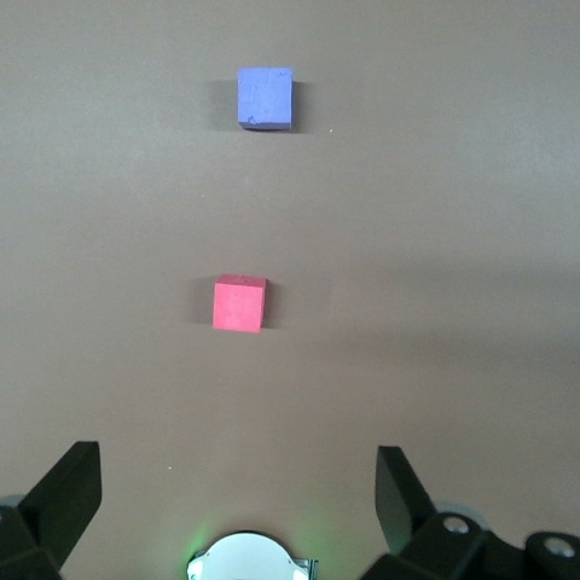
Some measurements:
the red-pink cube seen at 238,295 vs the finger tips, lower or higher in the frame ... higher
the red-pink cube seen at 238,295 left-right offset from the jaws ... 2.7 centimetres to the left
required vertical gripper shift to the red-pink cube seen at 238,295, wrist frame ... 2.5 centimetres up
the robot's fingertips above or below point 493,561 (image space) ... above
